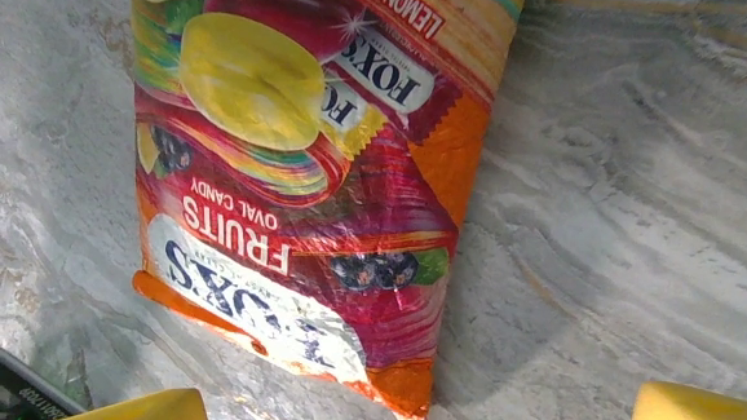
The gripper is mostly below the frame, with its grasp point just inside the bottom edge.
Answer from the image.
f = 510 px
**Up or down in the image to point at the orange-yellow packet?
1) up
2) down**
1)

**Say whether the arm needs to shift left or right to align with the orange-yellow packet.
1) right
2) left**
2)

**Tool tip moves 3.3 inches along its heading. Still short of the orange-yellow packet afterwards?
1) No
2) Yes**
1)

